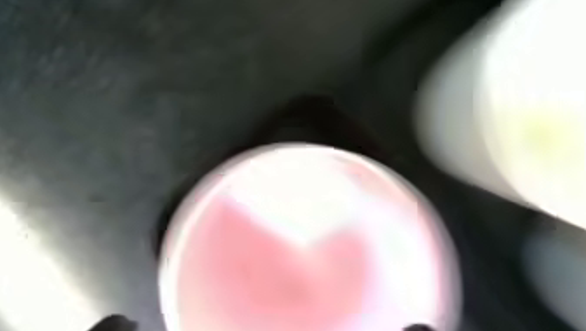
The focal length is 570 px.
What's the range from the camera to the point at (326, 28)? Tell me briefly.
The camera is 24.7 cm from the point at (326, 28).
What's the range from the camera to the point at (230, 189)? Tell me briefly.
The camera is 15.3 cm from the point at (230, 189).
What's the range from the camera to the point at (233, 61)? Tell me briefly.
The camera is 23.9 cm from the point at (233, 61).
